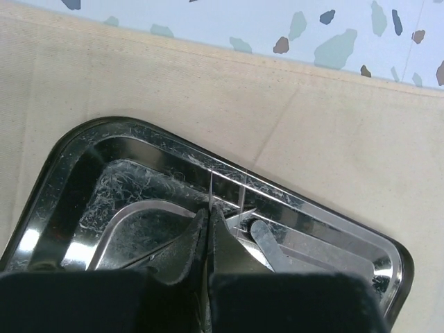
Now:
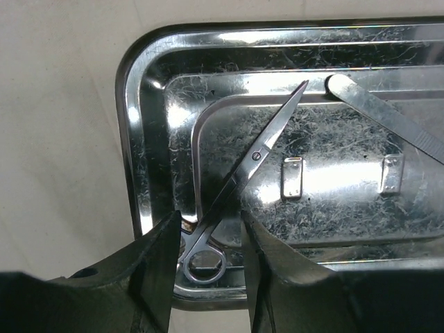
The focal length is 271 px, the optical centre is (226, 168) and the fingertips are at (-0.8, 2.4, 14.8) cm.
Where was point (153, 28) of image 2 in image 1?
[121, 114]
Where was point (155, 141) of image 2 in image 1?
[67, 211]
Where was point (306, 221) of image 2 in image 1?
out of view
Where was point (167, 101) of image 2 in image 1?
[102, 177]
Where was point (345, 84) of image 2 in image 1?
[263, 231]
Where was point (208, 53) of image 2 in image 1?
[165, 155]
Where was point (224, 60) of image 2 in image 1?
[176, 167]
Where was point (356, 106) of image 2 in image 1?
[264, 251]
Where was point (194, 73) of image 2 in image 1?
[143, 165]
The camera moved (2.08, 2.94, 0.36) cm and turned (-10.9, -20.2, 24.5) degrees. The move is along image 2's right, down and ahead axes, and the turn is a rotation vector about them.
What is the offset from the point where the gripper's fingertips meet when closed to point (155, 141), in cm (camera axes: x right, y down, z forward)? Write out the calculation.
Same point in image 1: (67, 211)
Lens distortion: small
Corrected for the turn = (67, 211) rotated by (10.9, 20.2, -24.5) degrees = (194, 193)
Disparity in y = 193 - 141 = 52 px
Pixels from centre = 193 - 168 = 25 px
Depth = (focal length * move down - pixels from centre * move ahead) / disparity = (271 * 2.94 - 25 * 0.36) / 52 = (796.74 - 9) / 52 = 787.74 / 52 = 15.1 cm
Right of the camera = (x - centre x) * depth / focal length = (155 - 226) * 15.1 / 271 = -4.0 cm
Down from the camera = (y - centre y) * depth / focal length = (141 - 168) * 15.1 / 271 = -1.5 cm
From the fingertips = (right, down, depth) - fingertips = (-4.0, -1.5, 15.1) - (-0.8, 2.4, 14.8) = (-3.2, -3.9, 0.3) cm
Between the fingers? no
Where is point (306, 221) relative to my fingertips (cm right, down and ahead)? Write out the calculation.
Same point in image 1: out of view, so can't triangulate
Depth ~ 16.7 cm
Right of the camera = (x - centre x) * depth / focal length = (306 - 226) * 16.7 / 271 = 4.9 cm
Down from the camera = (y - centre y) * depth / focal length = (221 - 168) * 16.7 / 271 = 3.3 cm
From the fingertips = (right, down, depth) - fingertips = (4.9, 3.3, 16.7) - (-0.8, 2.4, 14.8) = (5.7, 0.9, 1.9) cm
Between the fingers? no
